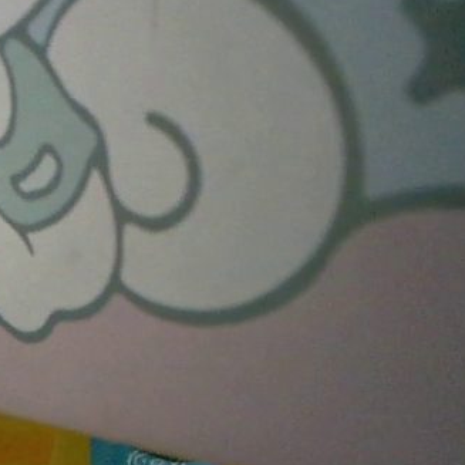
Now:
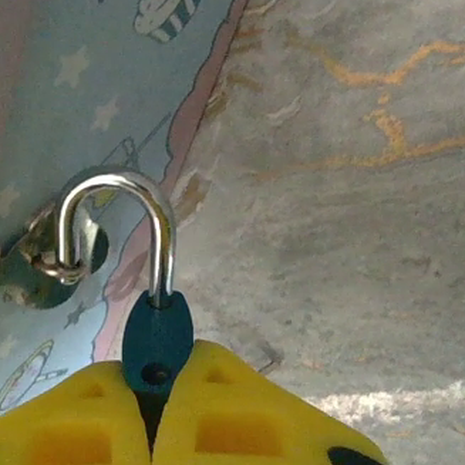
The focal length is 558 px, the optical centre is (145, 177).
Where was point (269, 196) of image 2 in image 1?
out of view
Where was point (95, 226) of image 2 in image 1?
out of view
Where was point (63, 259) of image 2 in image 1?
out of view
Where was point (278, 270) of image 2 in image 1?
out of view
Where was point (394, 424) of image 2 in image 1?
out of view
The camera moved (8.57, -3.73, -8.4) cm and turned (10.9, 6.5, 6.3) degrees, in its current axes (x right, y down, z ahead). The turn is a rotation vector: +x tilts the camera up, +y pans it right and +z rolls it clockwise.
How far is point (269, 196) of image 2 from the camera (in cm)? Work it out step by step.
Match in image 1: out of view, so can't triangulate
Depth ≈ 12.0 cm
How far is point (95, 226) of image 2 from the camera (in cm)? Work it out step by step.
Match in image 1: out of view, so can't triangulate
Depth ≈ 10.6 cm
